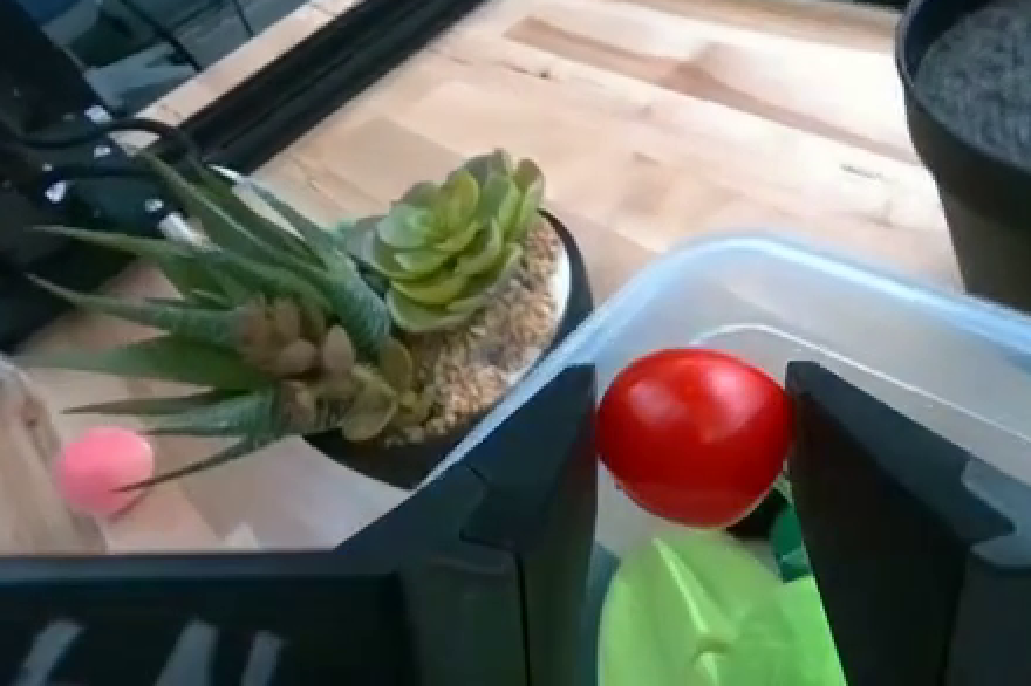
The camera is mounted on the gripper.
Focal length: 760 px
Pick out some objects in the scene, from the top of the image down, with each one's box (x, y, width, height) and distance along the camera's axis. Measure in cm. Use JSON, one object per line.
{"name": "potted succulent plant", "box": [30, 152, 560, 337], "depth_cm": 20.9}
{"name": "black plant pot", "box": [307, 213, 286, 276], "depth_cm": 21.4}
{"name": "pink ball", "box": [56, 426, 99, 89], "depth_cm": 28.8}
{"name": "green plastic object", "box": [598, 531, 246, 155], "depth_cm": 16.4}

